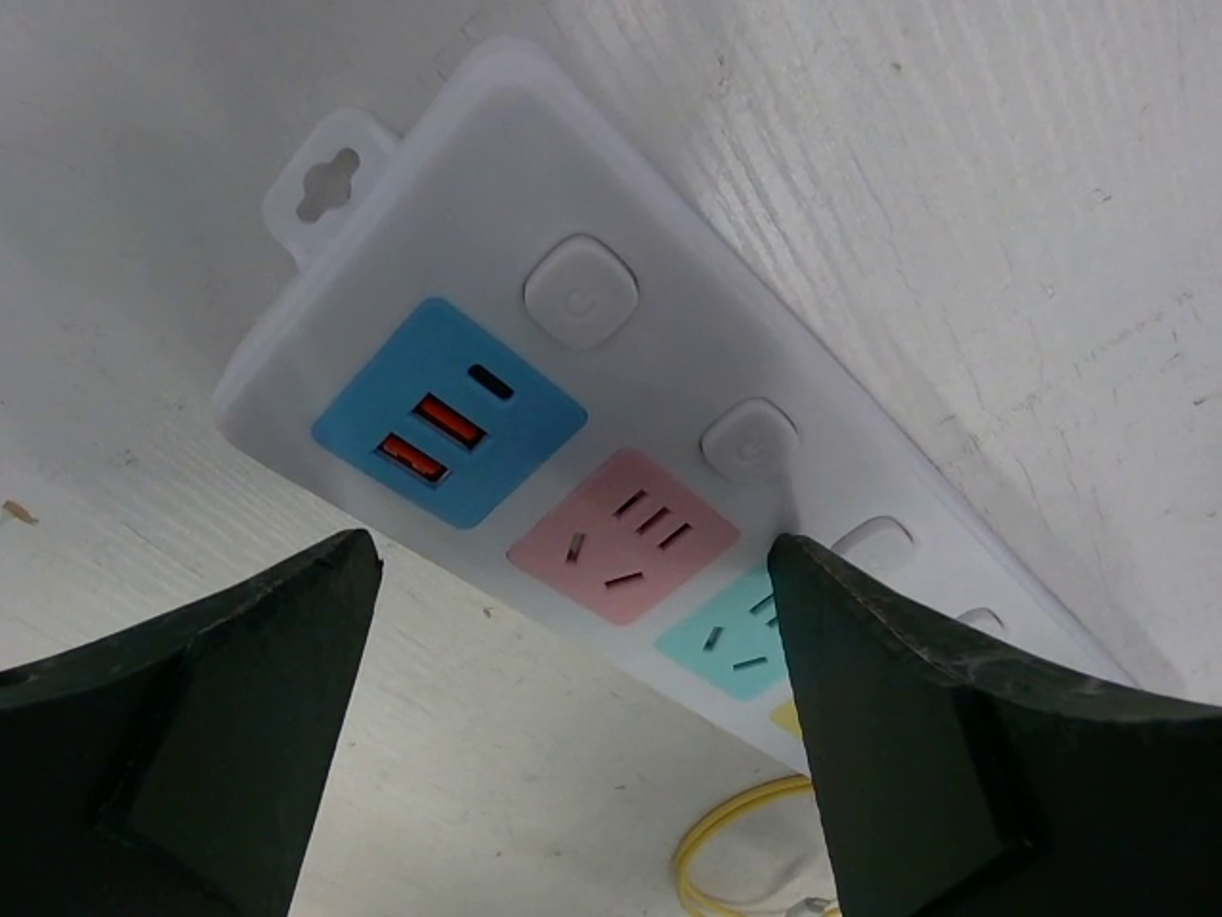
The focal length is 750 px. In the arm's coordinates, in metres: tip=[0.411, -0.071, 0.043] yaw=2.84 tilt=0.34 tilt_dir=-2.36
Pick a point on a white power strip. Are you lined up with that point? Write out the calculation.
White power strip: at (520, 363)
Where the gripper would land: (569, 550)
Offset right in the image ≈ -0.007 m
Offset up in the image ≈ 0.044 m
Image right, in the arm's axes = (cos(yaw), sin(yaw)) = (cos(2.84), sin(2.84)) = (-0.955, 0.297)
Image up, in the arm's axes = (-sin(yaw), cos(yaw)) = (-0.297, -0.955)
Move = offset right · image right + offset up · image up = -0.007 · (-0.955, 0.297) + 0.044 · (-0.297, -0.955) = (-0.006, -0.044) m
Goal = tip + move = (0.411, -0.071) + (-0.006, -0.044) = (0.405, -0.115) m
Length of the move = √((-0.006)² + (-0.044)²) = 0.044 m
Lined up (within 0.02 m)? 0.044 ≥ 0.02, so no
